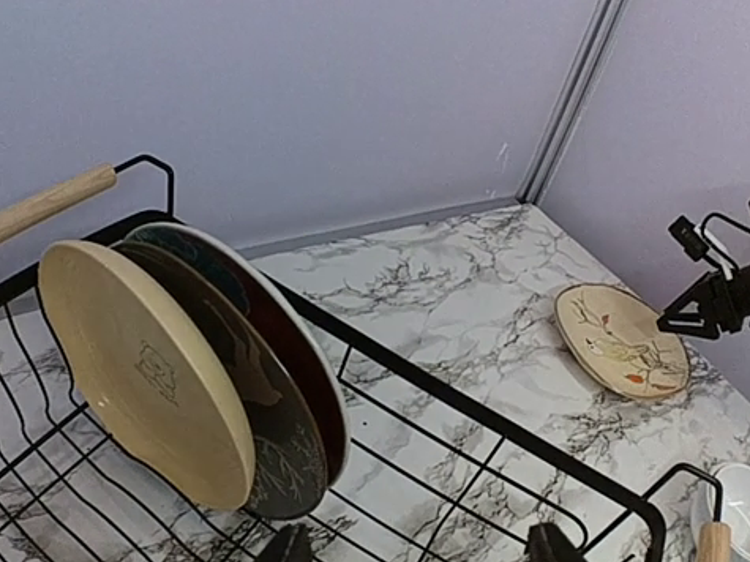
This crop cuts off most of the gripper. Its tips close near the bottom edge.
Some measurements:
Along the gripper's pointing direction, the dark plate at 289,482 lies ahead of the fingertips by 17 cm.
For the fingertips to be even with the tan plate at 146,371, the arm must advance 20 cm.
Seen from the wrist camera, the dark plate at 289,482 is offset from the fingertips by 8 cm left.
